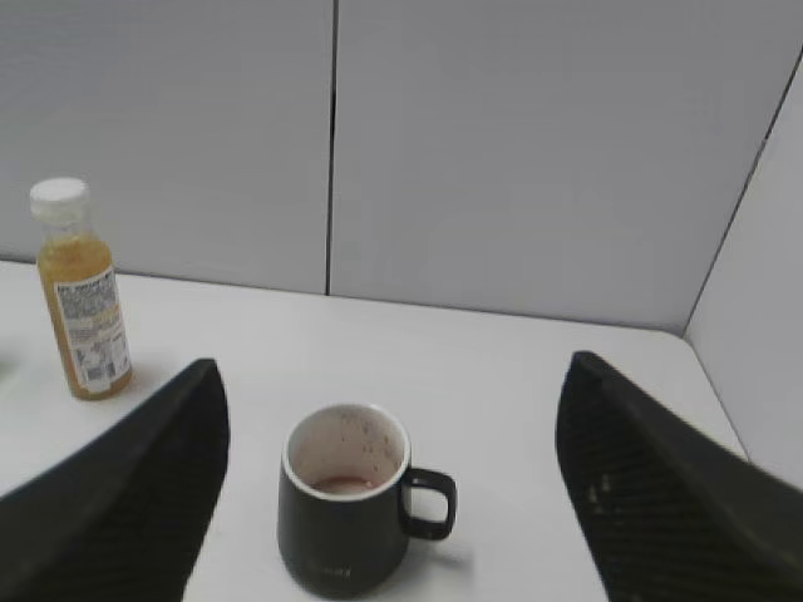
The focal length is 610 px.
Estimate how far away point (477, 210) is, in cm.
60.0
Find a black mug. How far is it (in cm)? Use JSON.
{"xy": [346, 523], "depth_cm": 35.4}
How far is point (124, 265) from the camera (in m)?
0.67
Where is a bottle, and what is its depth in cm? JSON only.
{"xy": [77, 270], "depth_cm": 46.2}
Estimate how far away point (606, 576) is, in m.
0.10
